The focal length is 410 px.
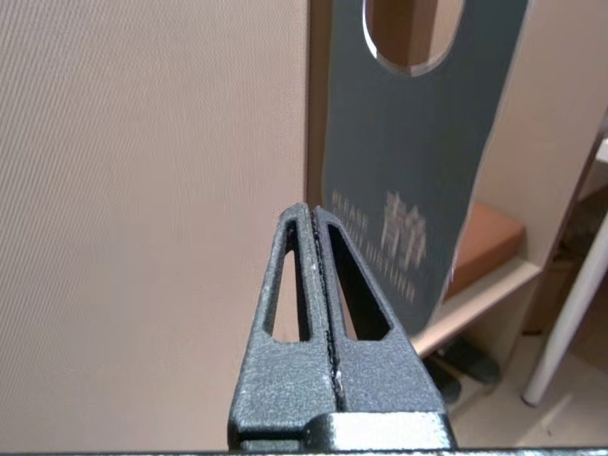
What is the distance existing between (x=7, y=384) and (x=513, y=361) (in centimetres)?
133.6

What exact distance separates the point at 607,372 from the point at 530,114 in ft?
2.81

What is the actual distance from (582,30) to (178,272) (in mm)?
800

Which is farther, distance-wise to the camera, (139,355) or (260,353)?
(139,355)

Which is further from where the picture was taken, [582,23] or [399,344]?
[582,23]

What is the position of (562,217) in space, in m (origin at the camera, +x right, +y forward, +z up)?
(0.509, 0.855, 0.020)

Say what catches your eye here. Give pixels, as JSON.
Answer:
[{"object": "sign", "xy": [405, 171]}]

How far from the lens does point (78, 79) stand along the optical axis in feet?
0.51

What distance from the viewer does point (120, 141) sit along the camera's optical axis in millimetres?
176

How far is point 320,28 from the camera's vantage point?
190 mm

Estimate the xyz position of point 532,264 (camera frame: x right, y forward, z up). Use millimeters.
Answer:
(498, 940, -81)

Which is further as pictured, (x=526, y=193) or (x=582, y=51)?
(x=526, y=193)

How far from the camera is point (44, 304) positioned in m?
0.18

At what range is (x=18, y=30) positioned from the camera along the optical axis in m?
0.14

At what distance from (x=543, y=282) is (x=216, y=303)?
0.98m

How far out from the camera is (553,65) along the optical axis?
0.77m

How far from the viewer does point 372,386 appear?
74 millimetres

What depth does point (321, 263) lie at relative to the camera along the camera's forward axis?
0.10 m
